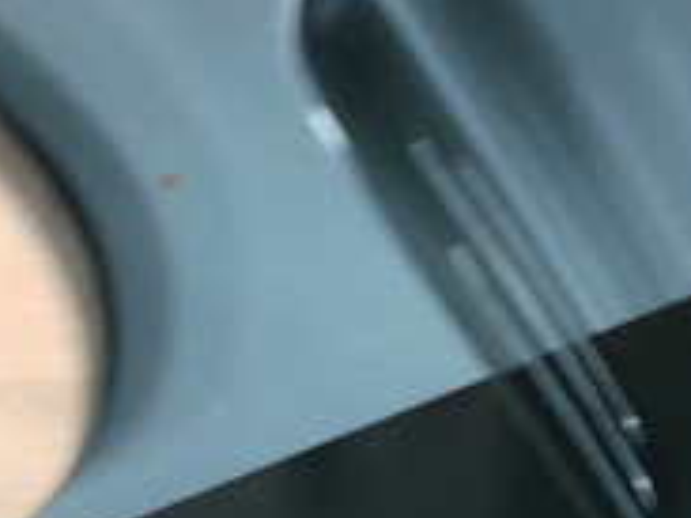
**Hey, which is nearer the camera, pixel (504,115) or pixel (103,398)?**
Pixel (504,115).

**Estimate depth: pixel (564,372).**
0.164 m.

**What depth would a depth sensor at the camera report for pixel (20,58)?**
0.149 m.

